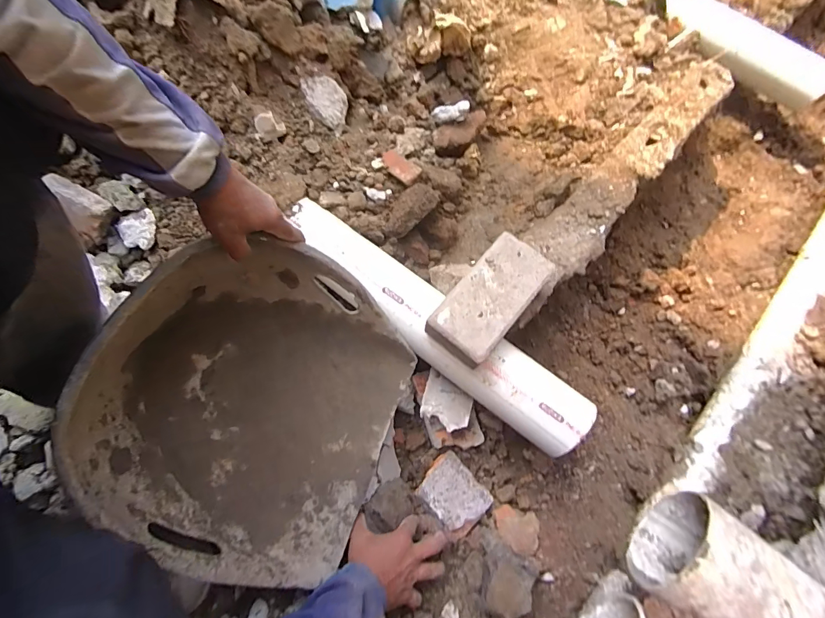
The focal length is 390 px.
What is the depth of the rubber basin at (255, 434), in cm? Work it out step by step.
Edge pixels: (305, 244), (172, 572)
Actual size ≈ 46.0 cm
Size in pixels = √((305 - 172)² + (572 - 244)²) = 354 px
Distance from the camera = focal length · actual size / size in pixels = 390 · 46.0 / 354 = 50.7 cm
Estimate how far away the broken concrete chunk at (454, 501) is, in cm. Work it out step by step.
Edge pixels: (429, 469), (477, 522)
Actual size ≈ 12.8 cm
Size in pixels = √((477 - 429)² + (522 - 469)²) = 72 px
Distance from the camera = focal length · actual size / size in pixels = 390 · 12.8 / 72 = 69.3 cm
